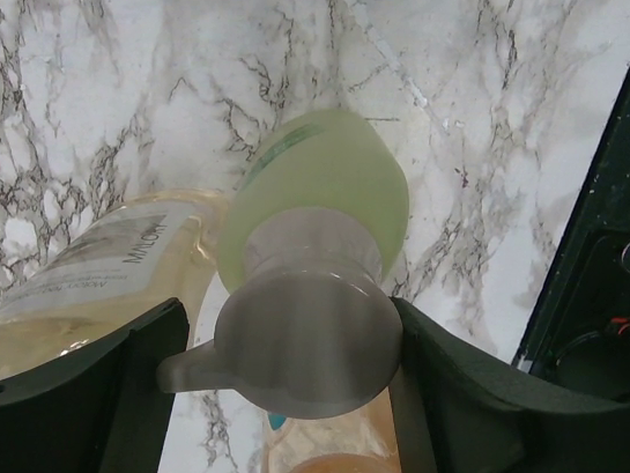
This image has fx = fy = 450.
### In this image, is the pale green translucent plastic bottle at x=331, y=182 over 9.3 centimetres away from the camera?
Yes

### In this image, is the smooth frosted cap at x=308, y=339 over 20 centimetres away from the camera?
No

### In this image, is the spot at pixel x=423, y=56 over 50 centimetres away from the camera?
No

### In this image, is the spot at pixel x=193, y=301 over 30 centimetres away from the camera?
No

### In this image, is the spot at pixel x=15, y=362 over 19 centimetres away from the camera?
No

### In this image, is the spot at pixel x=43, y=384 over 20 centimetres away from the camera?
No

